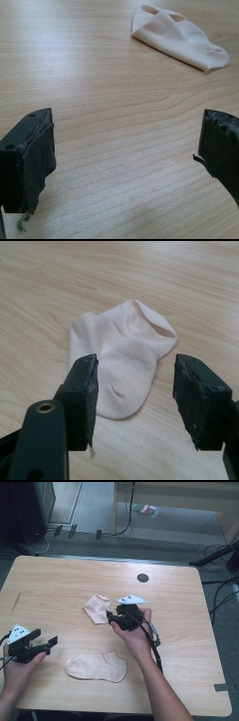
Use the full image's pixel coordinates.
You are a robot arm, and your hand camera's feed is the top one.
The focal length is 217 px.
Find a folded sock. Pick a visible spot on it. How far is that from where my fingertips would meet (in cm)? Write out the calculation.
Where the fingertips would meet: at (123, 133), depth ~ 11.4 cm
Folded sock: at (177, 37), depth ~ 23.1 cm
Ahead = object depth - fingertip depth = 23.1 - 11.4 = 11.7 cm
Right of the fingertips ~ 6.8 cm
Down from the fingertips ~ -9.6 cm
Distance = sqrt(ahead**2 + right**2 + down**2) = sqrt(11.7**2 + 6.8**2 + (-9.6)**2) = 16.6 cm
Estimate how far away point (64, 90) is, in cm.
16.2
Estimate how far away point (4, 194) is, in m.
0.068
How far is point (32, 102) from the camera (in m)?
0.149
